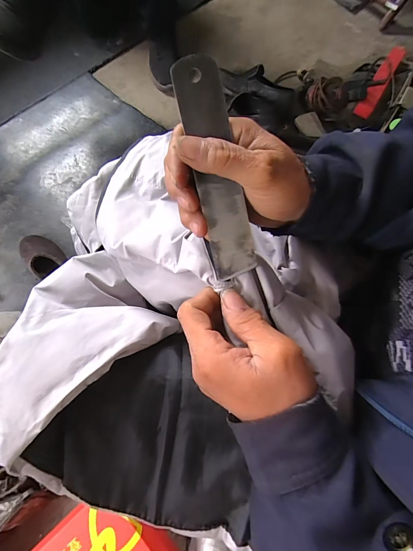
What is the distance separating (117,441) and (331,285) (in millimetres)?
243

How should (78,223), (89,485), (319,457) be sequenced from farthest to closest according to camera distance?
(78,223), (89,485), (319,457)

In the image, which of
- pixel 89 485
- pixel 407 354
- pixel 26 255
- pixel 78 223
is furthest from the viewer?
pixel 26 255

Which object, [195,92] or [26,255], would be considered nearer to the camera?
[195,92]

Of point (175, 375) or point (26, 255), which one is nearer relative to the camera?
point (175, 375)

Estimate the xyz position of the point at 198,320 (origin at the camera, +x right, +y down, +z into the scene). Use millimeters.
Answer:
(-7, 33, 228)

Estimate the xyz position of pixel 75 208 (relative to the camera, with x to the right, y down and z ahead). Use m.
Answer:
(-0.165, -0.084, 0.372)

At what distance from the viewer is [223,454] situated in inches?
11.50

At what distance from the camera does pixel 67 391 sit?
0.258m

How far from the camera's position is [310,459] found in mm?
200

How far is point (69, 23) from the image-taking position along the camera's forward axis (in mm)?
736

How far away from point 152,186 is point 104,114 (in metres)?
0.686

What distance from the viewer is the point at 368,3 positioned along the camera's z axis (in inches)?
33.18

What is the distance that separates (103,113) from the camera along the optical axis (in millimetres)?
864

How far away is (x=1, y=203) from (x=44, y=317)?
0.648 meters

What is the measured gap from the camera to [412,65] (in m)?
0.832

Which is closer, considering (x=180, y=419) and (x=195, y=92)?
(x=195, y=92)

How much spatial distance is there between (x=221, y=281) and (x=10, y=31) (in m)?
0.679

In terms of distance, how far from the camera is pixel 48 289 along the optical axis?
33.7 centimetres

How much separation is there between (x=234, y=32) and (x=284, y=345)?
0.989 metres

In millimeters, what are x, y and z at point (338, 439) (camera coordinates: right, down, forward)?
(88, 110, 207)

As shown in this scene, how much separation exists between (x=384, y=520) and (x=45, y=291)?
0.352m

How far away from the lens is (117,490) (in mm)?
275
